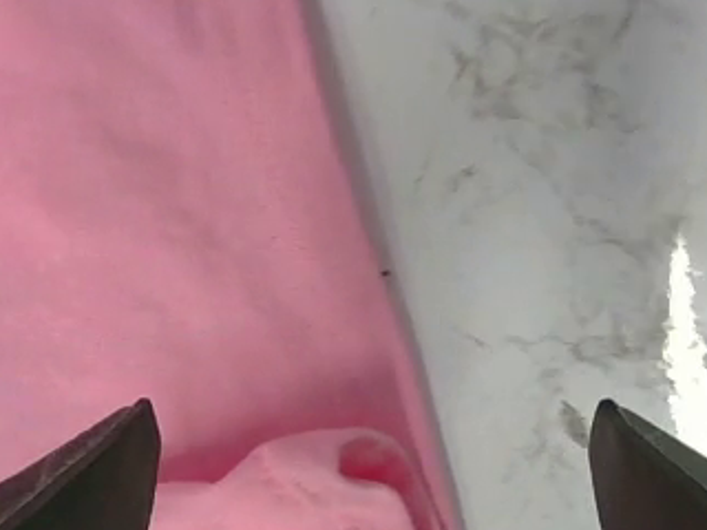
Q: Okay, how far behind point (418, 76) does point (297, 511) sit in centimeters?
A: 3.0 cm
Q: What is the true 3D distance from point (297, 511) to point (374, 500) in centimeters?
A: 2.1 cm
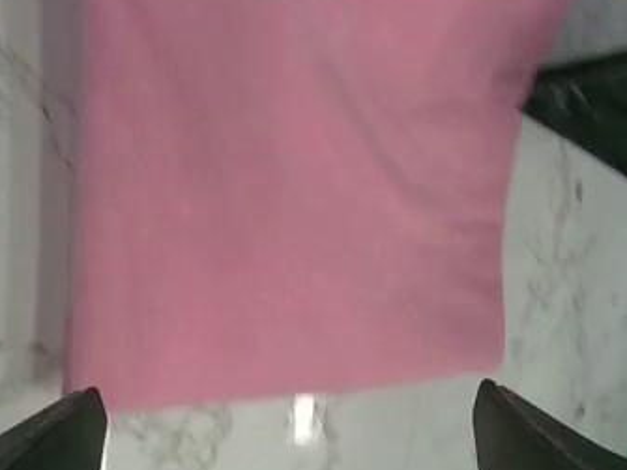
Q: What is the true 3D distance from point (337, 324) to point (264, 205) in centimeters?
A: 7.8 cm
